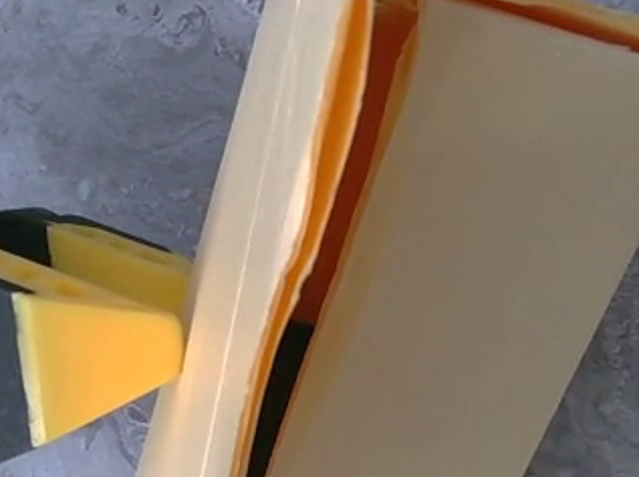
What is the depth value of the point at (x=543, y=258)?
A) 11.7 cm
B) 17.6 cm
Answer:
A
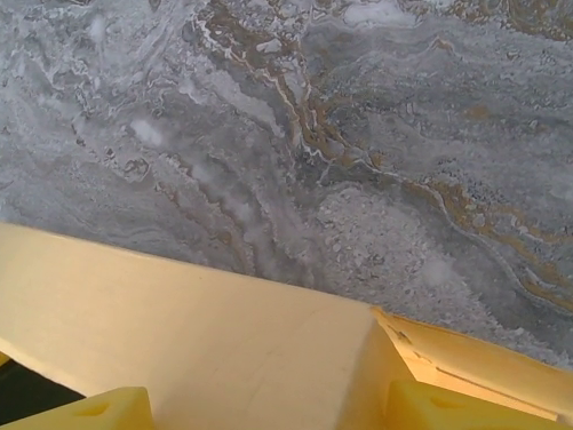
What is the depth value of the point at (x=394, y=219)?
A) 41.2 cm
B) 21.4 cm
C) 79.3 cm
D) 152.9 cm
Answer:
B
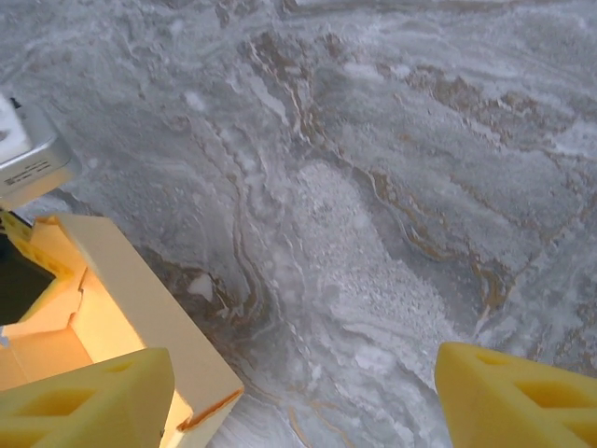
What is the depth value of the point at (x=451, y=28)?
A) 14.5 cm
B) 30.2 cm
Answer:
B
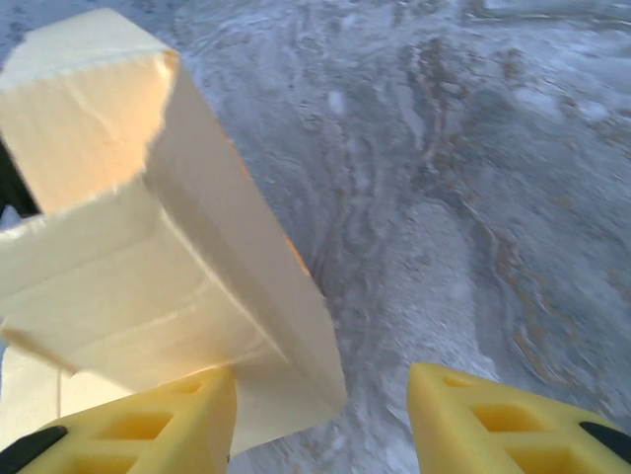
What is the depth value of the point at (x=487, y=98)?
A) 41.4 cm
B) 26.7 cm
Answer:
B
